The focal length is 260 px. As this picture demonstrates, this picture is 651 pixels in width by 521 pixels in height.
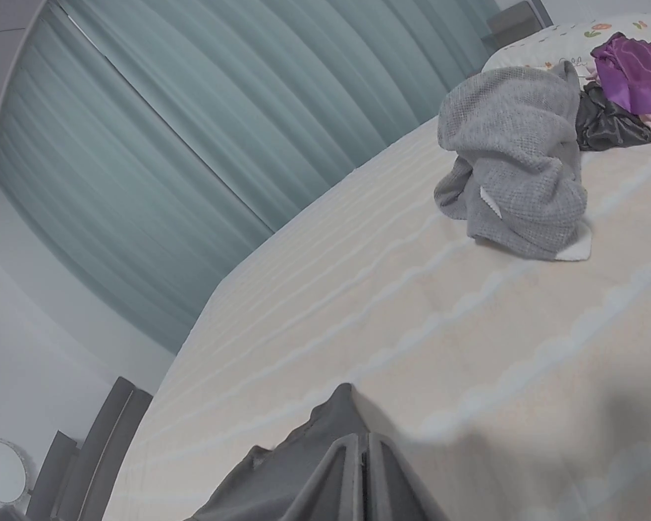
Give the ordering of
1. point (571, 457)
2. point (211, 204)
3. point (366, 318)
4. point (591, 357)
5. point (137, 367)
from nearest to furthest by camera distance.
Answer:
point (571, 457) → point (591, 357) → point (366, 318) → point (211, 204) → point (137, 367)

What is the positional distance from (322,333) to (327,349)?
0.106ft

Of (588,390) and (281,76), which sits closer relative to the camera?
(588,390)

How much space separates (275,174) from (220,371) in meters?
1.169

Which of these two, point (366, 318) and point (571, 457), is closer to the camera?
point (571, 457)

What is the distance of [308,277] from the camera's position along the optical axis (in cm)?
46.2

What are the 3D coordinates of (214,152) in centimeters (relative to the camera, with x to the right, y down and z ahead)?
(-61.9, -60.6, 137.0)

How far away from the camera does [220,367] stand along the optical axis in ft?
1.507

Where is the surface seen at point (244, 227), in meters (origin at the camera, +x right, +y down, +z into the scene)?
(-0.490, -0.208, 1.570)

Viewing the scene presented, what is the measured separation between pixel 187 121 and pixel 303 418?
5.275ft

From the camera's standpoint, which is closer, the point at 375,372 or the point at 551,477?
the point at 551,477

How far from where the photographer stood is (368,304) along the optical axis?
27.7 cm

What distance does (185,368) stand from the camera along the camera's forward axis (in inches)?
26.45

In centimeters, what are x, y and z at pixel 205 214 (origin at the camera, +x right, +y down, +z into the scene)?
(-74.8, -29.7, 156.4)

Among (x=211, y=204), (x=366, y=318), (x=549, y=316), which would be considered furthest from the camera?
(x=211, y=204)

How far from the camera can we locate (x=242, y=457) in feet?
0.735

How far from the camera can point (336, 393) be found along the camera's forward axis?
200mm

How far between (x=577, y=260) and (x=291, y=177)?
1.386 meters

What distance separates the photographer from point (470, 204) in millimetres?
226

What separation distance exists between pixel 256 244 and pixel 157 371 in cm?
177.2

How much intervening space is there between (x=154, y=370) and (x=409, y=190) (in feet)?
9.038

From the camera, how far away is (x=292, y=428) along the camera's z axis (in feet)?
0.693

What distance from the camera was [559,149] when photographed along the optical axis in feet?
0.602
